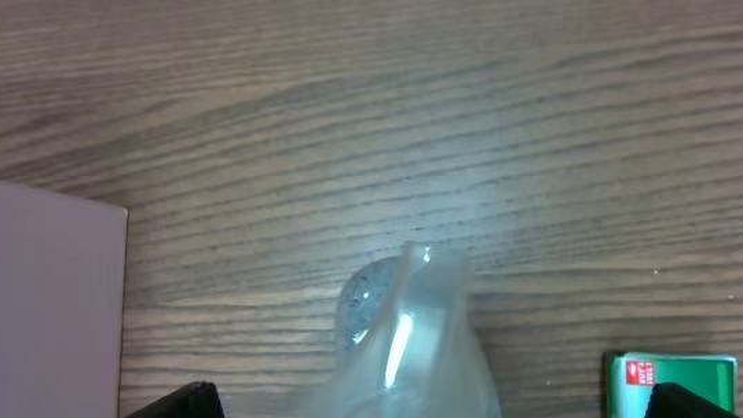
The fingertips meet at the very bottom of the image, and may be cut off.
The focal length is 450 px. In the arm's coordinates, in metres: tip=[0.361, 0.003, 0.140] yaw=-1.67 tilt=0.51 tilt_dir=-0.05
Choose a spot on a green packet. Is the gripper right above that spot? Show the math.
Green packet: at (703, 373)
Going straight down, the gripper lands at: (435, 332)
Offset right in the image ~ 0.126 m
Offset up in the image ~ -0.014 m
Image right, in the arm's axes = (cos(yaw), sin(yaw)) = (cos(-1.67), sin(-1.67)) = (-0.099, -0.995)
Image up, in the arm's axes = (-sin(yaw), cos(yaw)) = (0.995, -0.099)
Move = offset right * image right + offset up * image up = 0.126 * (-0.099, -0.995) + (-0.014) * (0.995, -0.099) = (-0.026, -0.124) m
New position = tip + move = (0.361, 0.003) + (-0.026, -0.124) = (0.335, -0.121) m
Distance to move = sqrt((-0.026)**2 + (-0.124)**2) = 0.127 m
Lined up (within 0.02 m)? 0.127 >= 0.02, so no
